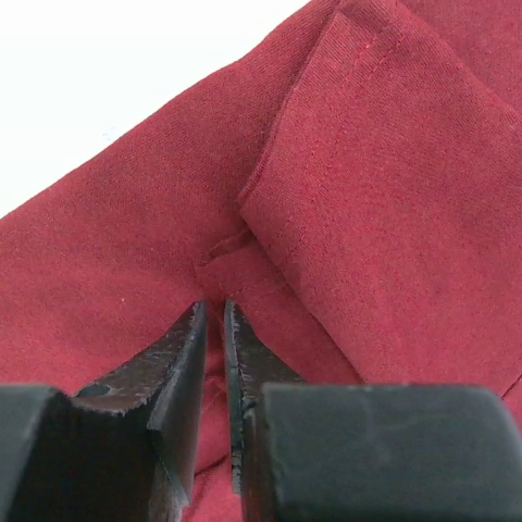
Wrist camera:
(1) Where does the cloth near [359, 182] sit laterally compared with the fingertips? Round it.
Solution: right 2 inches
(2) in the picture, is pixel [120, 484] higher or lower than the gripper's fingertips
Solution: lower
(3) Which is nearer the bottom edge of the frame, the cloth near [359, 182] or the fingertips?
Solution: the fingertips
